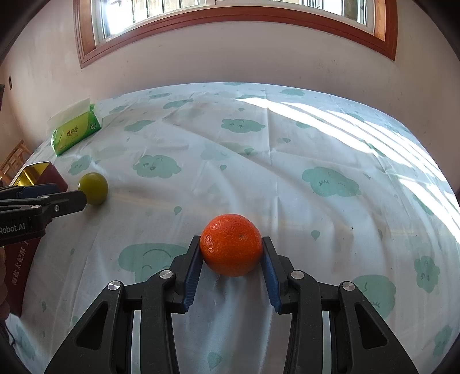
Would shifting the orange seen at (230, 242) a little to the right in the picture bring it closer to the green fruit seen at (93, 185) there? No.
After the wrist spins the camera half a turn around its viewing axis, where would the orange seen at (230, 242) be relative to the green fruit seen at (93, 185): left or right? Left.
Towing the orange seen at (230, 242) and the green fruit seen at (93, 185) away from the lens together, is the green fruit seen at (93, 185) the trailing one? No.
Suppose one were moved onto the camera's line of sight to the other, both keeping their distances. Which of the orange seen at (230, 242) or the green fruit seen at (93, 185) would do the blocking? The orange.
